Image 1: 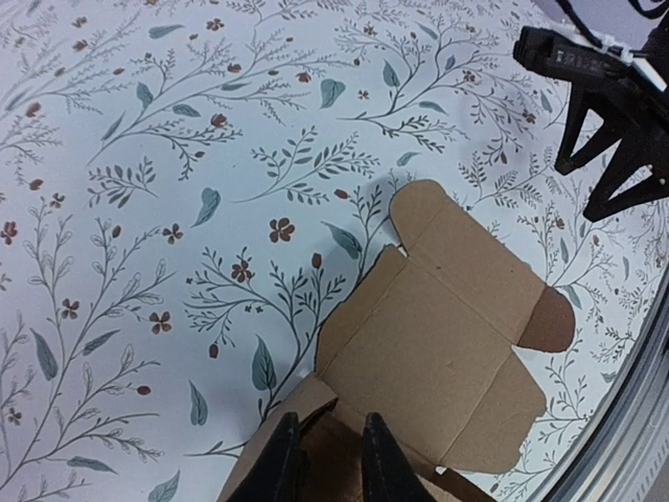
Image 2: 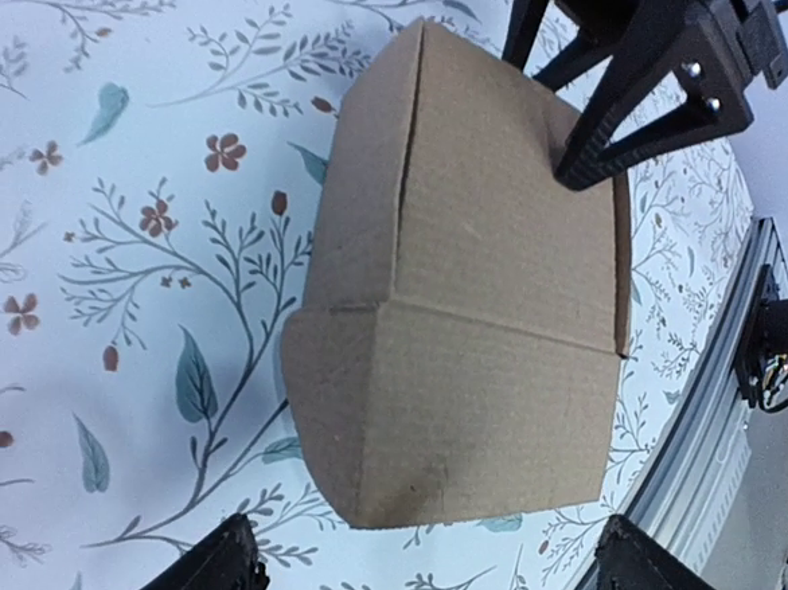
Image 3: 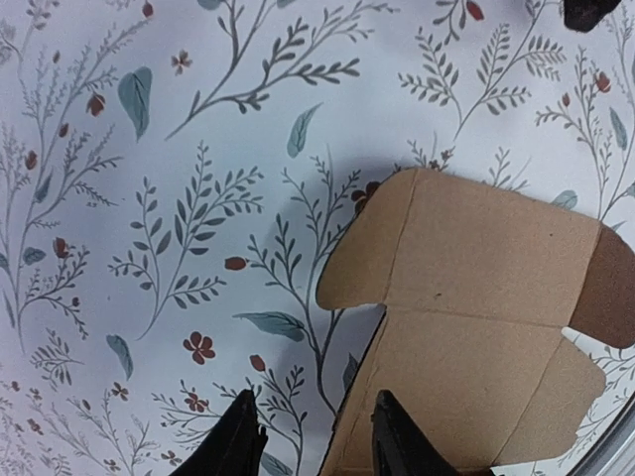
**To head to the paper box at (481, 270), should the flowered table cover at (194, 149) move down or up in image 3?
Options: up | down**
down

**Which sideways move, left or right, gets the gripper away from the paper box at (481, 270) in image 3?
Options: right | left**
left

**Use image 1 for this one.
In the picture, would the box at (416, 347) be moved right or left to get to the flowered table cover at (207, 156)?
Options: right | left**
left

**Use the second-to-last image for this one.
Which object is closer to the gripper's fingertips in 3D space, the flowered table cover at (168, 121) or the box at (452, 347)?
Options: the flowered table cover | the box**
the box

